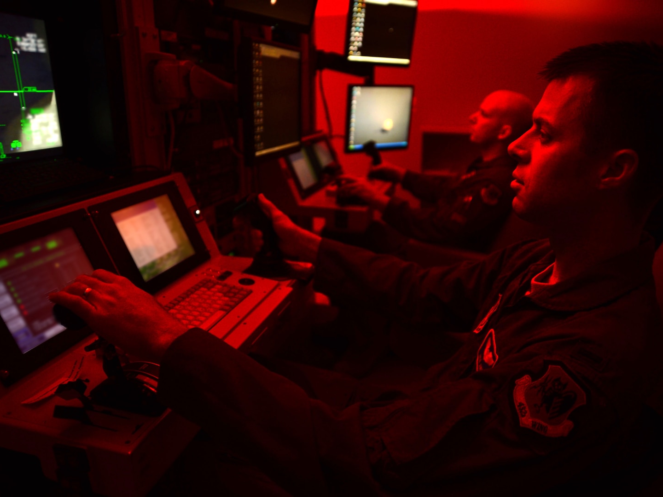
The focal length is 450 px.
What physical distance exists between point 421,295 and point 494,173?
1.07m

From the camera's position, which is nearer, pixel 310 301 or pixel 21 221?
pixel 21 221

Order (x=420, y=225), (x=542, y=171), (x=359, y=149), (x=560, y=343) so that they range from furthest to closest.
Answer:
1. (x=359, y=149)
2. (x=420, y=225)
3. (x=542, y=171)
4. (x=560, y=343)

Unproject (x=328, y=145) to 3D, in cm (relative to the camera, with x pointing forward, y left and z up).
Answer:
(282, 2, 64)

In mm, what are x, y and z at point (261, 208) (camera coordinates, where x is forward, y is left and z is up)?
(1374, 211, 121)

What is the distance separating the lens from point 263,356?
112cm

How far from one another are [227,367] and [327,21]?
388cm

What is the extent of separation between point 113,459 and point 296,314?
2.44ft

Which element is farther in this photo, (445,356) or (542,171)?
(445,356)

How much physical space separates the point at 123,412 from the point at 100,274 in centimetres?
24

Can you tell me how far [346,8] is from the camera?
3856 mm

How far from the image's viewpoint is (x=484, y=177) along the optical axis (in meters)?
2.02

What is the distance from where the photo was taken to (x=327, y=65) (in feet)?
8.40

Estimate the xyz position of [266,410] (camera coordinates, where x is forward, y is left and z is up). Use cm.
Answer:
(70, 10, -25)

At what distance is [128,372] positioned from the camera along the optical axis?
2.60ft

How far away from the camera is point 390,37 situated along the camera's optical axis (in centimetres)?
274

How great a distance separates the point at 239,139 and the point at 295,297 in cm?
79

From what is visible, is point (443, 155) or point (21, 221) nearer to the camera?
point (21, 221)

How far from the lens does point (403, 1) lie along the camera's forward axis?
2.70m

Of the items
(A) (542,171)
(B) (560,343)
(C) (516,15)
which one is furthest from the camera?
(C) (516,15)

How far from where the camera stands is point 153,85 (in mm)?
1301

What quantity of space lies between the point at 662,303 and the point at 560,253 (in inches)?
7.4

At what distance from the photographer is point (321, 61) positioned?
252 cm
